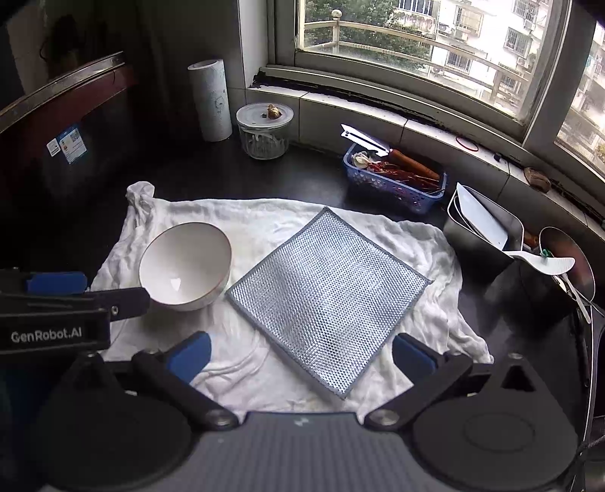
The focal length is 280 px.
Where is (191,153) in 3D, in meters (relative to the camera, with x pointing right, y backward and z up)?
(-0.235, -0.536, 0.244)

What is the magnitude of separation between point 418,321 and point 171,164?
0.54m

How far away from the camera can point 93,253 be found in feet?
1.26

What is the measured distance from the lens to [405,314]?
331 mm

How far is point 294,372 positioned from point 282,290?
0.344 ft

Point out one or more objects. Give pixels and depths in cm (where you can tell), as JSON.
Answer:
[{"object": "white bowl", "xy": [185, 265], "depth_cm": 35.2}, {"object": "metal holder", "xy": [484, 235], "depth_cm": 34.7}, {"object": "white towel", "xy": [265, 227], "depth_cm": 41.5}, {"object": "silvery mesh scouring cloth", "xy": [327, 299]}]

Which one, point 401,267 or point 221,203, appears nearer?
point 401,267

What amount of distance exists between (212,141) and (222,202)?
225mm

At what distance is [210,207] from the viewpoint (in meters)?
0.43

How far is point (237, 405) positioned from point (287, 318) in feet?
0.39

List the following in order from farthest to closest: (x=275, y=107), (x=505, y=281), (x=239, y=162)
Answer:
1. (x=239, y=162)
2. (x=275, y=107)
3. (x=505, y=281)

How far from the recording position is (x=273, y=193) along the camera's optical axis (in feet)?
1.51

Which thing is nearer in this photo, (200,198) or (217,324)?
(217,324)

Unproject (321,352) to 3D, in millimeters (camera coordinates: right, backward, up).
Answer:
(23, -308, -95)

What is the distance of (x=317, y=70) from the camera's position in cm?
49.5

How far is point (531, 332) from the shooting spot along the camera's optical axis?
31.5 centimetres

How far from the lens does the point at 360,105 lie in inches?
18.01

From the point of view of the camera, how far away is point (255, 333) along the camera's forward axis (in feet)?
1.06
